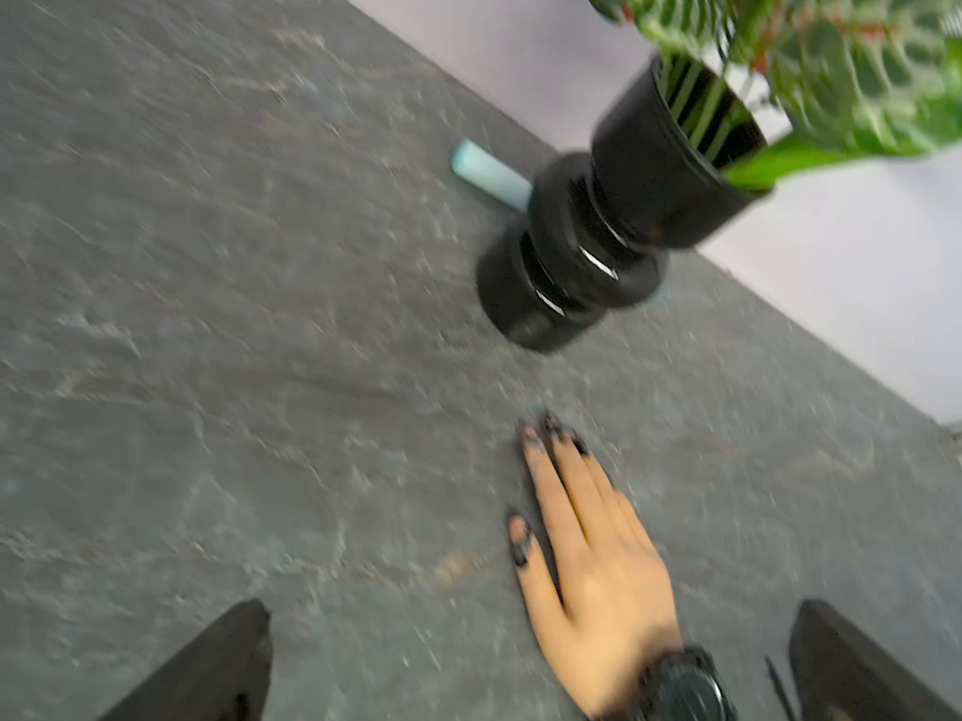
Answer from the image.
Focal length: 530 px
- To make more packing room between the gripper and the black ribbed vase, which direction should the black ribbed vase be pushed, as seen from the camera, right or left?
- Right.
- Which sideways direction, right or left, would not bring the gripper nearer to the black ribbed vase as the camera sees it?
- Left.
